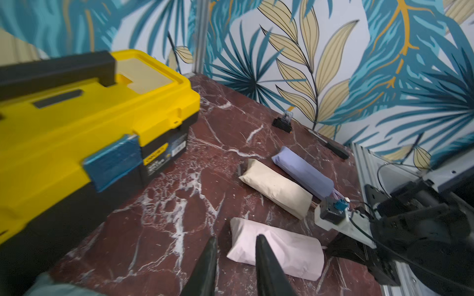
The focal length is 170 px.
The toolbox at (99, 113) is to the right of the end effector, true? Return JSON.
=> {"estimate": false}
